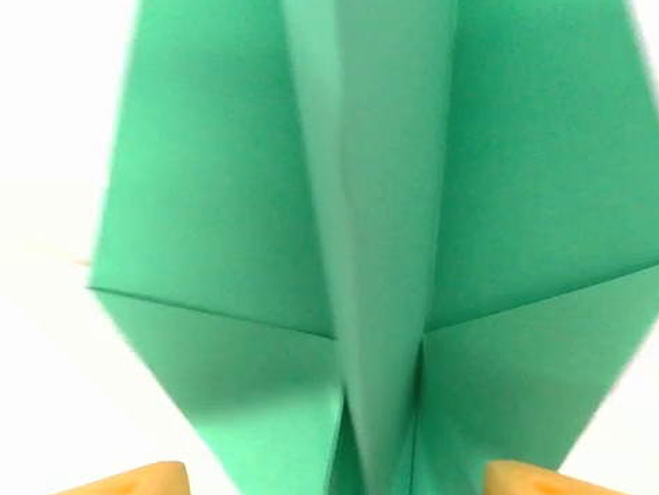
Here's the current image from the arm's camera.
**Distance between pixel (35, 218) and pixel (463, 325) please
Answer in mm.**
99 millimeters

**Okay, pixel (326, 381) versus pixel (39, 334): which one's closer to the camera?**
pixel (326, 381)

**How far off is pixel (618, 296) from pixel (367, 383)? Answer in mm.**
57 millimeters

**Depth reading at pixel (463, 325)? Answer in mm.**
113 millimeters

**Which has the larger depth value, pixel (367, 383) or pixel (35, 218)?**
pixel (35, 218)

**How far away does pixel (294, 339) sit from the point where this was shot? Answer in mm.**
113 millimeters

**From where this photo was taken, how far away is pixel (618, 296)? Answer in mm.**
112 millimeters

